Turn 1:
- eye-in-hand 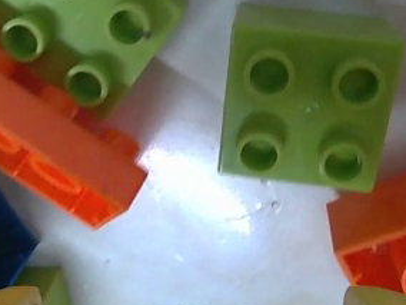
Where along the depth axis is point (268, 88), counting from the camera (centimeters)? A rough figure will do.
11 cm
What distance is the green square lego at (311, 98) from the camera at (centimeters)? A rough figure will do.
11 cm
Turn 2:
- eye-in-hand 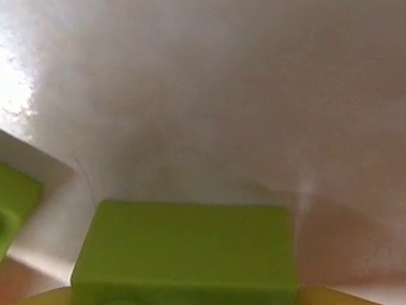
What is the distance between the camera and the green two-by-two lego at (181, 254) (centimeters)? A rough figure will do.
8 cm
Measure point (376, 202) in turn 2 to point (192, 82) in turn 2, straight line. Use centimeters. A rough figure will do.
4 cm
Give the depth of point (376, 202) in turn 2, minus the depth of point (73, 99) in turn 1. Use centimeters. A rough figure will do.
-2 cm
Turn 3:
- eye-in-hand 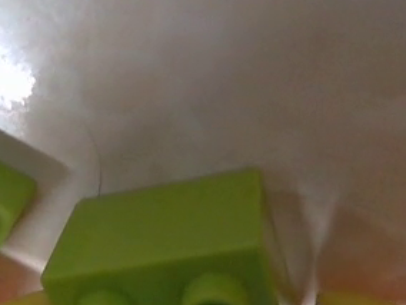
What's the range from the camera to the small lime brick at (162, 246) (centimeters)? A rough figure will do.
8 cm
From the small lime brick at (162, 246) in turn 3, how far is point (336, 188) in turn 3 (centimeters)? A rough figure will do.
3 cm
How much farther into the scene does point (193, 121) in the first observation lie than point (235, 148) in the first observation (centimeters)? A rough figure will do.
2 cm
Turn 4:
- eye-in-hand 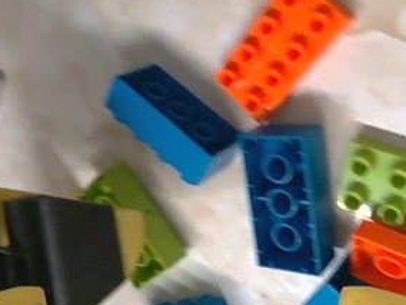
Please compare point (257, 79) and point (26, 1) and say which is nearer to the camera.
point (257, 79)
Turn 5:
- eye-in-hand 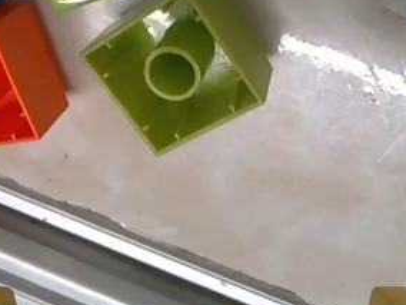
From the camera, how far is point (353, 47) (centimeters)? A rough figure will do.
14 cm
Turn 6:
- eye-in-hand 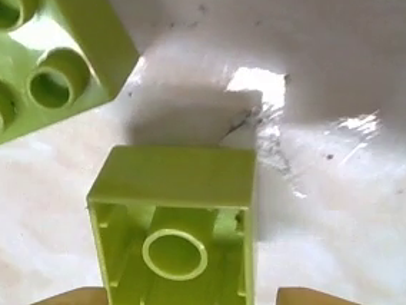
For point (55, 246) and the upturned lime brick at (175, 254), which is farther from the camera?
point (55, 246)
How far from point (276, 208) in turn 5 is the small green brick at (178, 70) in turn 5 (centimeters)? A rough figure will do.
6 cm
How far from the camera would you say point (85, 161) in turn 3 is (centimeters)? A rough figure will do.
9 cm
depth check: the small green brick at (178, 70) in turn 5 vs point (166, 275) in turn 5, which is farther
point (166, 275) in turn 5
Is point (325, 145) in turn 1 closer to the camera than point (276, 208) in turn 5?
yes
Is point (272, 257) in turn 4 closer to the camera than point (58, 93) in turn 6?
no
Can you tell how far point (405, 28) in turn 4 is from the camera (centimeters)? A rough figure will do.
22 cm
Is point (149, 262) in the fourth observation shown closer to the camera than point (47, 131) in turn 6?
no
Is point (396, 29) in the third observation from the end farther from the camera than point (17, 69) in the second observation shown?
yes
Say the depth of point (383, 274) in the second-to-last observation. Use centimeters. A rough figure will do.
17 cm
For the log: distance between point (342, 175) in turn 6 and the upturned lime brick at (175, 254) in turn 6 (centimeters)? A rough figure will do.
4 cm
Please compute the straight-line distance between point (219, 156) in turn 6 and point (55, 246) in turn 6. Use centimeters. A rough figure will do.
6 cm
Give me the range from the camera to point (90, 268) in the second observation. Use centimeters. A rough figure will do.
8 cm
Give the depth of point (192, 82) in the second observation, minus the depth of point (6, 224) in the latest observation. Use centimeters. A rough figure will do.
-6 cm
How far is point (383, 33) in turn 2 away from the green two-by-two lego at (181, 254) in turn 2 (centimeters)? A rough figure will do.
4 cm
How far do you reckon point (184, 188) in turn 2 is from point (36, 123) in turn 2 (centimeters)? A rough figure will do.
3 cm
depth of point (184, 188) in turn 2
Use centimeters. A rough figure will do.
9 cm
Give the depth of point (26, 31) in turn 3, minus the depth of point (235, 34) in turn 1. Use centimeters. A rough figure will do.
-2 cm
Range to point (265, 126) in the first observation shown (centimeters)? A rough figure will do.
11 cm
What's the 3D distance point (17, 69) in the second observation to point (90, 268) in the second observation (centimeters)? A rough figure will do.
3 cm
